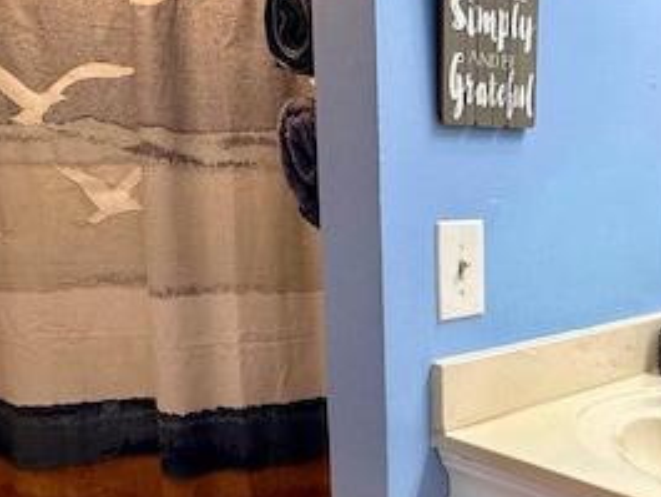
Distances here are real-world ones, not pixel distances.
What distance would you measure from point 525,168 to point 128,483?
1.12 metres

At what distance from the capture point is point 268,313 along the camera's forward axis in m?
1.58

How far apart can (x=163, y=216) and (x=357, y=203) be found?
696 millimetres

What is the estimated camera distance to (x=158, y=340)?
1541 millimetres

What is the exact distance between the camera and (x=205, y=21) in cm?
151

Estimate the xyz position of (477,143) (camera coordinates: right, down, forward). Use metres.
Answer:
(0.19, -0.13, 0.99)

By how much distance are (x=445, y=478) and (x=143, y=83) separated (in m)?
0.98

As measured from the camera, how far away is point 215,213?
1.54 m

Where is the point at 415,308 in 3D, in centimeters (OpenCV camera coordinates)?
(11, 8, 95)

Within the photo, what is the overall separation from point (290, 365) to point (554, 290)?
2.21ft

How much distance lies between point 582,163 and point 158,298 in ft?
2.82

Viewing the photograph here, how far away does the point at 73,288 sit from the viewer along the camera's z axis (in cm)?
160

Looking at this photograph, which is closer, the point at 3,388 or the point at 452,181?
the point at 452,181

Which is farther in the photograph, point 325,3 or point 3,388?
point 3,388

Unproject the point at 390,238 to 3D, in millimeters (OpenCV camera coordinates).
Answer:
(73, -10, 910)

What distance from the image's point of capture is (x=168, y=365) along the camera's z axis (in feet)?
5.07

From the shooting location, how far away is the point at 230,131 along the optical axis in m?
1.53

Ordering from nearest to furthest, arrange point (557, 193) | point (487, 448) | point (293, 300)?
point (487, 448)
point (557, 193)
point (293, 300)

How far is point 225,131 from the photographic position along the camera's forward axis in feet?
5.01

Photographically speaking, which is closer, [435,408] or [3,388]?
[435,408]

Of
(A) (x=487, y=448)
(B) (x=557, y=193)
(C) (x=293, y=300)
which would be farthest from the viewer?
(C) (x=293, y=300)

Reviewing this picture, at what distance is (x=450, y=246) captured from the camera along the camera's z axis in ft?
3.17

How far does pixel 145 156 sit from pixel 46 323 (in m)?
0.42
